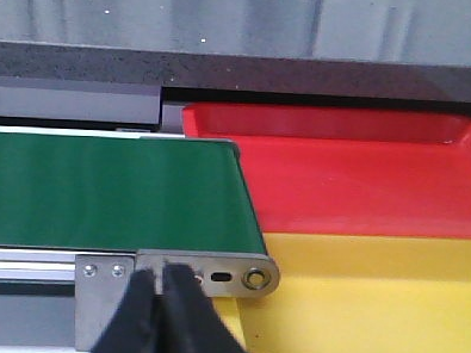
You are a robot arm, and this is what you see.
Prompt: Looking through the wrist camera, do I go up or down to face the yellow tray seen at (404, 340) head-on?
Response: down

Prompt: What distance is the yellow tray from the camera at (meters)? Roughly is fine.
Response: 0.37 m

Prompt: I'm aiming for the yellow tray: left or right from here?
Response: right

